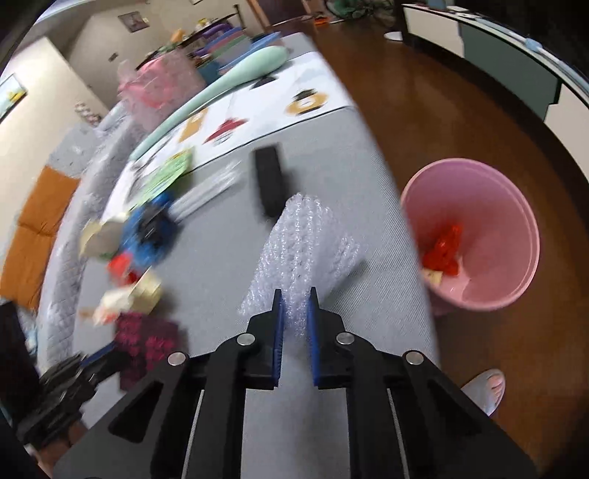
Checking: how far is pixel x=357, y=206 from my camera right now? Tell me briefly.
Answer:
From the viewpoint of this photo, pixel x=357, y=206 is 16.9 centimetres away.
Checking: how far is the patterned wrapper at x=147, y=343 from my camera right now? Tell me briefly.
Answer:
From the viewpoint of this photo, the patterned wrapper at x=147, y=343 is 14.2 centimetres away.
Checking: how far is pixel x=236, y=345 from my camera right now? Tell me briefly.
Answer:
From the viewpoint of this photo, pixel x=236, y=345 is 7.2 centimetres away.
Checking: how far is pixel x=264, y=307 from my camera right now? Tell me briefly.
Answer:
From the viewpoint of this photo, pixel x=264, y=307 is 10.8 centimetres away.
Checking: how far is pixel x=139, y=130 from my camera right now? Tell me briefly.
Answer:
From the viewpoint of this photo, pixel x=139, y=130 is 111.8 centimetres away.
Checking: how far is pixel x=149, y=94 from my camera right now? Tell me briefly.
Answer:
From the viewpoint of this photo, pixel x=149, y=94 is 37.0 centimetres away.
